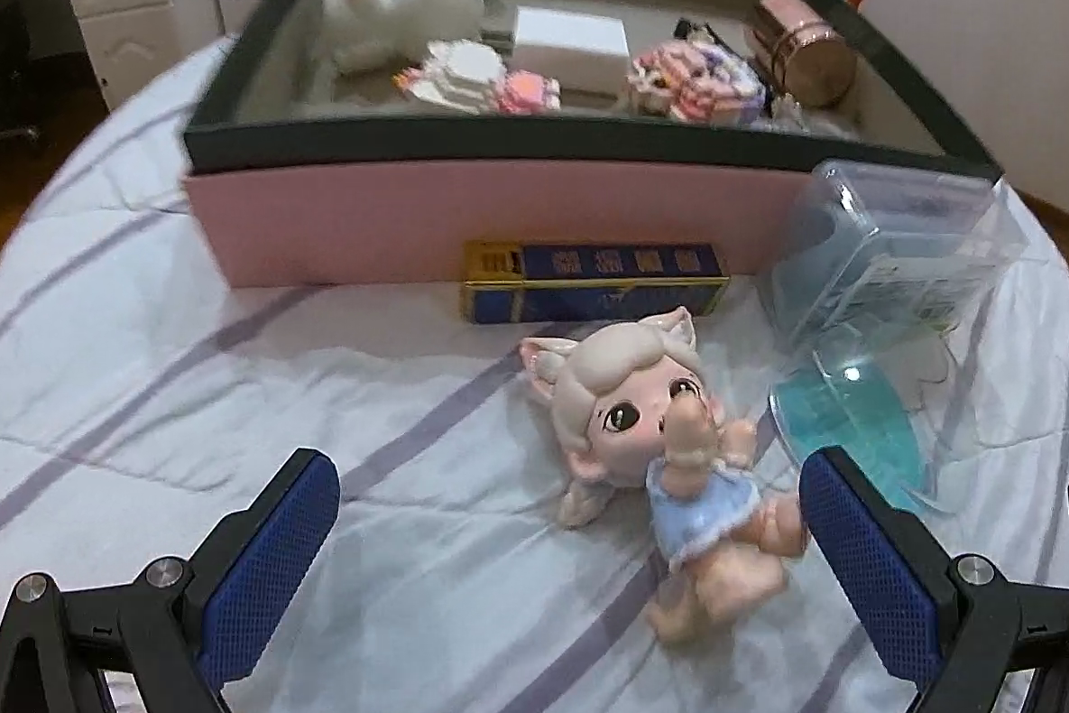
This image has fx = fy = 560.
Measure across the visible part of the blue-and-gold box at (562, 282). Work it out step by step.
Actual size ≈ 7.8 cm
Endpoints: (464, 282), (727, 282)
Apparent size = 727 - 464 = 263 px
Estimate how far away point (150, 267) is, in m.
0.149
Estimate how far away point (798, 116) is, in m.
0.237
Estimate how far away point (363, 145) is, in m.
0.125
